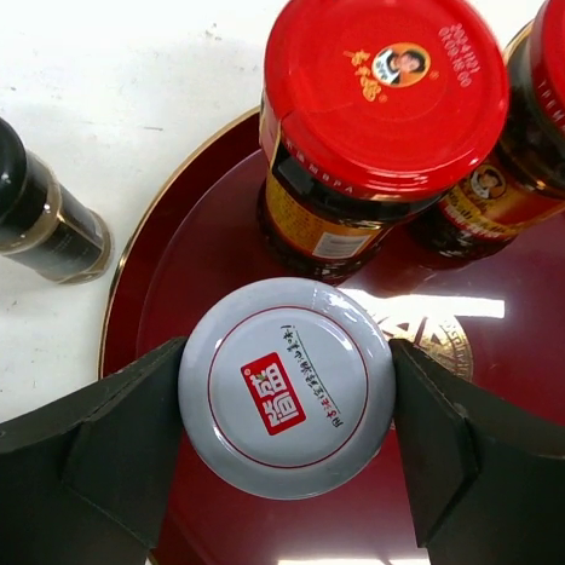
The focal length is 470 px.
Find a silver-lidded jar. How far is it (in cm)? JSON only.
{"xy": [286, 387], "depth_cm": 12.6}
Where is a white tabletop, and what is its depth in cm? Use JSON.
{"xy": [108, 73], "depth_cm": 25.6}
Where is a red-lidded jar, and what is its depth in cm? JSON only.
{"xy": [384, 91], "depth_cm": 12.0}
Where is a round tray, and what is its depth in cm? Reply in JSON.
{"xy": [555, 351], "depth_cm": 26.2}
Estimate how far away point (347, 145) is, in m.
0.117
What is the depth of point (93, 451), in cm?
8.1
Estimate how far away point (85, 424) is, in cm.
8.0
